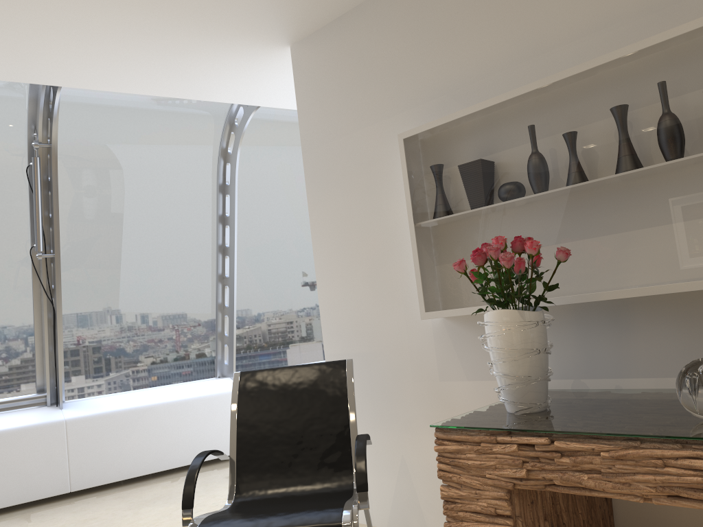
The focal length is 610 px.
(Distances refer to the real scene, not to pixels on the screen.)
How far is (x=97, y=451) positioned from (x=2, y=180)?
233 cm

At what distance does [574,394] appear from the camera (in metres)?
2.43

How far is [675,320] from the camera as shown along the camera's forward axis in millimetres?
2303

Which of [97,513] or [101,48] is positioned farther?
[97,513]

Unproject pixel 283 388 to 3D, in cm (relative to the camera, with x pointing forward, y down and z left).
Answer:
(307, 63, 34)

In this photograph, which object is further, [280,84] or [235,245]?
[235,245]

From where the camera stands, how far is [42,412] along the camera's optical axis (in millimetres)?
5004

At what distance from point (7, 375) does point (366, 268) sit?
11.6 ft

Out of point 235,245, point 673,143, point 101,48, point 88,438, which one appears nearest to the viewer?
point 673,143

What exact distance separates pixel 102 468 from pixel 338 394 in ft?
9.81

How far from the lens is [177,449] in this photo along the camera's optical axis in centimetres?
534

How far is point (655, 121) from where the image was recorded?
2.18 meters

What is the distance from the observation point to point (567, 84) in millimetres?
2409

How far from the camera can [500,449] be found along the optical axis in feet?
6.42

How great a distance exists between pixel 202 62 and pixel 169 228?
7.04 feet

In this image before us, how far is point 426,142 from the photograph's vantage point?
2.89m

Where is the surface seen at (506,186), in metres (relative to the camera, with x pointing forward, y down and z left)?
(2.60, -0.33, -0.66)

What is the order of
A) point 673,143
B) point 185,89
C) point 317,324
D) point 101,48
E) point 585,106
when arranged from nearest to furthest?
1. point 673,143
2. point 585,106
3. point 101,48
4. point 185,89
5. point 317,324

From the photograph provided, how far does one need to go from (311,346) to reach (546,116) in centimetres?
467

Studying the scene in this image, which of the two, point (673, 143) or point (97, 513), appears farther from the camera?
point (97, 513)

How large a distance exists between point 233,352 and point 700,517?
172 inches

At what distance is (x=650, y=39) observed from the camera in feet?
7.19

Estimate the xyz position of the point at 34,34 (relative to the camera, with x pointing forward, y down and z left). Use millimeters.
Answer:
(3333, -1253, 1735)
